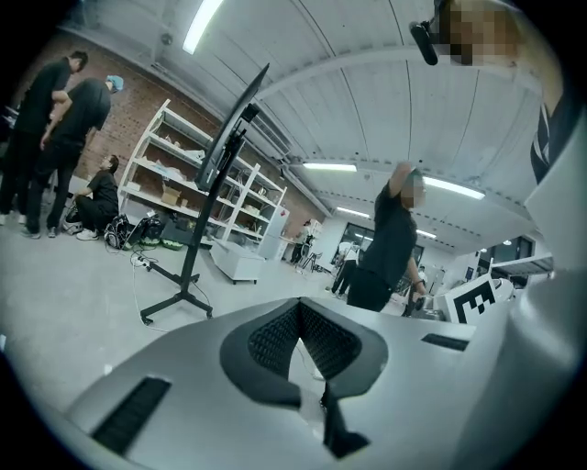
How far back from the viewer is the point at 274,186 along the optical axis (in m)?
3.217

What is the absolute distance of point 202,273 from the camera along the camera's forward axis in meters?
1.602

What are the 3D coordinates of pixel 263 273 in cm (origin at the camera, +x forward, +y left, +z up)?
(272.4, 68.6, -84.8)

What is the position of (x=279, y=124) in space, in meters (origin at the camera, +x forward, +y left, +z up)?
(2.340, 0.357, 2.147)

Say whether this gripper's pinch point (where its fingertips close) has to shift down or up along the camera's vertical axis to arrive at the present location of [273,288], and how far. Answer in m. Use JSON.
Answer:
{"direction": "down", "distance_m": 0.915}

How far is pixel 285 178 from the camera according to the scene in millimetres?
4180

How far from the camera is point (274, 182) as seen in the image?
3910 mm

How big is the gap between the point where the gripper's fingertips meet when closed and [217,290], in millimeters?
1745

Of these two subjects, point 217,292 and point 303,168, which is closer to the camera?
point 217,292

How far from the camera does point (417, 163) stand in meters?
1.767

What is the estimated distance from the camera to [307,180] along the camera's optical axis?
4639mm

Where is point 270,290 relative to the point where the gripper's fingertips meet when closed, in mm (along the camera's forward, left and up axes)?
(1987, 442, -891)

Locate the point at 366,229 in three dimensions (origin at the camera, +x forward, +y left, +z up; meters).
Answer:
(5.430, -2.898, 0.117)

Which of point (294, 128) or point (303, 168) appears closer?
point (294, 128)

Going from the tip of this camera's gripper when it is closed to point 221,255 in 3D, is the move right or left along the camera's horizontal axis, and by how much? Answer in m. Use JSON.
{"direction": "left", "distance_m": 1.209}

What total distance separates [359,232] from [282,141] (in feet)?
14.954

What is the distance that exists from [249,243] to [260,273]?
817 mm

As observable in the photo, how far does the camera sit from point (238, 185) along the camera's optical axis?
8.197ft

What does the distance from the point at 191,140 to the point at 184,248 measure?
6.731 ft

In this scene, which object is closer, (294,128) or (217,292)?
(217,292)

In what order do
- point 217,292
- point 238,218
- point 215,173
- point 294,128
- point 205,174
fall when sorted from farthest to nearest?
point 238,218 > point 294,128 > point 217,292 > point 215,173 > point 205,174

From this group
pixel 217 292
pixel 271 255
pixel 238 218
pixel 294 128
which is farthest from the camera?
pixel 271 255

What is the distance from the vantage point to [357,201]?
4.400 meters

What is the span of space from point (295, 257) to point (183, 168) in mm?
3913

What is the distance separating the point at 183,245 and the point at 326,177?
3897 mm

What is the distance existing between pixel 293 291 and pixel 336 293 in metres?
1.258

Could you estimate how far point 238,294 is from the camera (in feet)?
5.164
